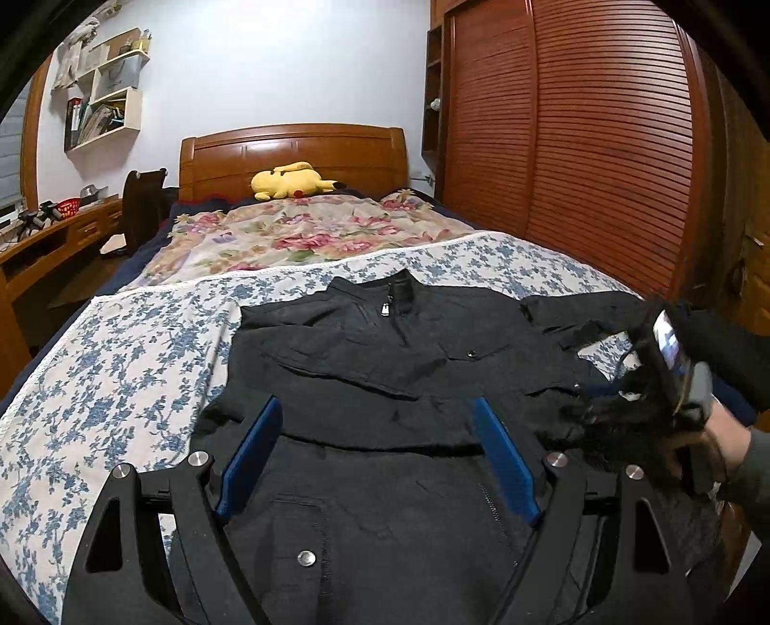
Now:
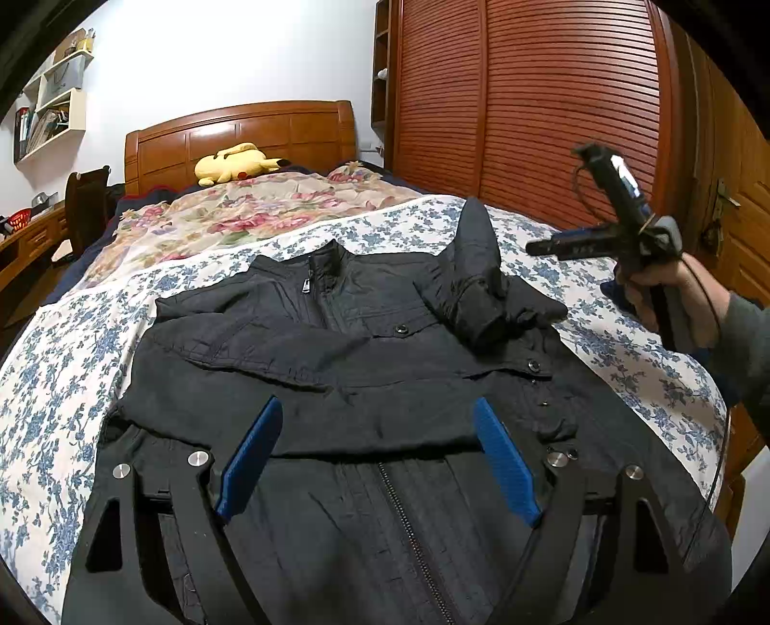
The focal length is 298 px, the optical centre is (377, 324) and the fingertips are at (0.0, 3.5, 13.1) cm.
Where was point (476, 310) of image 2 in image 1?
[539, 341]
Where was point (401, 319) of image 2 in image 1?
[470, 345]
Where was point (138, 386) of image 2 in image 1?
[238, 385]
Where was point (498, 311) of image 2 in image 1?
[552, 342]
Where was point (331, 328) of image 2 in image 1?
[413, 348]
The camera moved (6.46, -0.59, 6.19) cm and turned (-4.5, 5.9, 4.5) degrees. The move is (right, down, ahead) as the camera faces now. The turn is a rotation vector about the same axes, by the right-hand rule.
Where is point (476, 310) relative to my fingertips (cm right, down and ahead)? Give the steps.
Same point in image 1: (539, 341)
Lens distortion: too large to triangulate
Estimated depth ≈ 29.0 cm
Right of the camera ≈ 9.9 cm
Down from the camera ≈ -1.4 cm
From the fingertips = (right, down, depth) - fingertips = (9.9, -1.4, 29.0) - (0.0, 3.5, 13.1) = (9.9, -4.9, 15.9) cm
Between the fingers? no
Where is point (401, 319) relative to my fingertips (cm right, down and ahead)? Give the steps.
Same point in image 1: (470, 345)
Lens distortion: too large to triangulate
Estimated depth ≈ 37.6 cm
Right of the camera = (x - centre x) * depth / focal length = (401 - 377) * 37.6 / 298 = 3.0 cm
Down from the camera = (y - centre y) * depth / focal length = (319 - 324) * 37.6 / 298 = -0.6 cm
From the fingertips = (right, down, depth) - fingertips = (3.0, -0.6, 37.6) - (0.0, 3.5, 13.1) = (3.0, -4.1, 24.5) cm
Between the fingers? no
